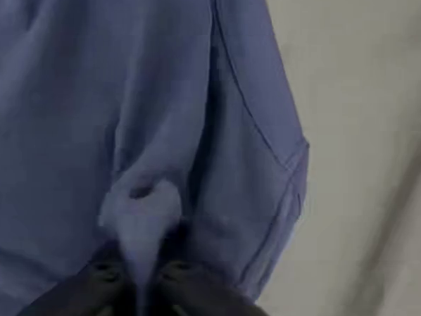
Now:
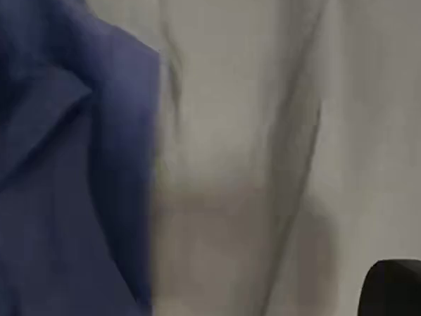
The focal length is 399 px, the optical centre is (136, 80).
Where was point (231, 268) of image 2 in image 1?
[399, 131]
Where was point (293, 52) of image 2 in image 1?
out of view
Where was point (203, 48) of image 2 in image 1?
out of view
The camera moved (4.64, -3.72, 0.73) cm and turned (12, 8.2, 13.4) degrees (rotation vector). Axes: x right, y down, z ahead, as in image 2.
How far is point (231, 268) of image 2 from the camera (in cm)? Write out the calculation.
In image 1: (399, 131)
Lens distortion: too large to triangulate
Depth ≈ 11.7 cm
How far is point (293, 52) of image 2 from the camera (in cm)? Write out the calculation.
In image 1: out of view, so can't triangulate
Depth ≈ 14.6 cm
